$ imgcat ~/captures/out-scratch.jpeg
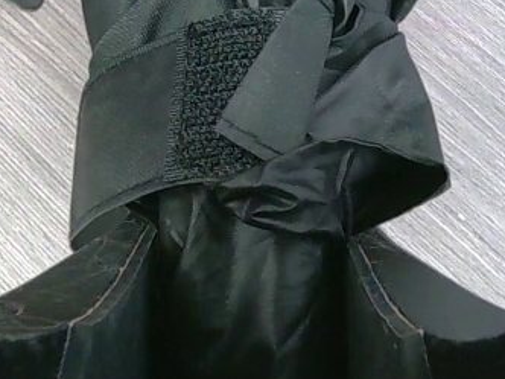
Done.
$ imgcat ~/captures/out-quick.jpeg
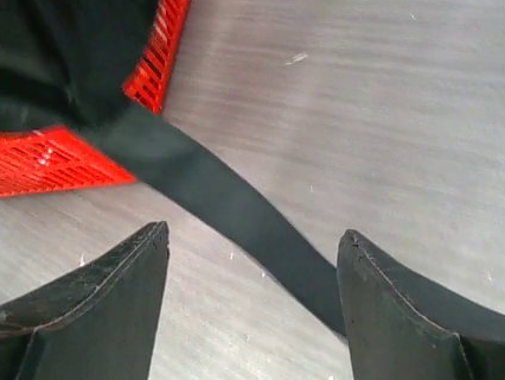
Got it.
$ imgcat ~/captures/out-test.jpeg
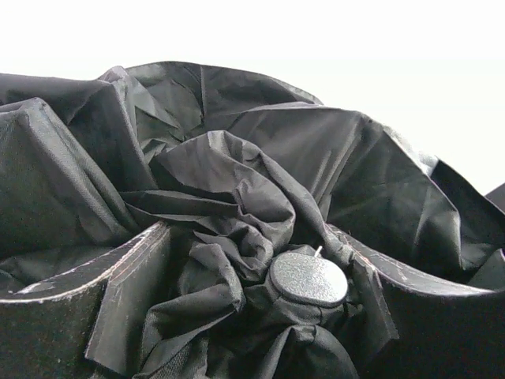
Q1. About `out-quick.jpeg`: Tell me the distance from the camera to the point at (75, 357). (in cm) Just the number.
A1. 7.7

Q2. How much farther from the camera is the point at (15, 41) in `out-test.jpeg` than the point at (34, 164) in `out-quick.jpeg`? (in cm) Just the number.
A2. 12.7

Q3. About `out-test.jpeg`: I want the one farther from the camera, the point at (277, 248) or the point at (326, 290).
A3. point at (277, 248)

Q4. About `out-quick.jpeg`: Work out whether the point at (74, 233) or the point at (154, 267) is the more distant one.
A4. point at (74, 233)

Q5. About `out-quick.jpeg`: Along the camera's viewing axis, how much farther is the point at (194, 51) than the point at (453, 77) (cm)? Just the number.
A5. 15.9

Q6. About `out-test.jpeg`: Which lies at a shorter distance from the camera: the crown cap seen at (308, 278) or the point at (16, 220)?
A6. crown cap seen at (308, 278)

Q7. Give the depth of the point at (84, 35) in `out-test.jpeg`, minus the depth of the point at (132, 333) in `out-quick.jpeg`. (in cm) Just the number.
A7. 43.8

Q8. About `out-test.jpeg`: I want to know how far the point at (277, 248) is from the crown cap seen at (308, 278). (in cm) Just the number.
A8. 2.2

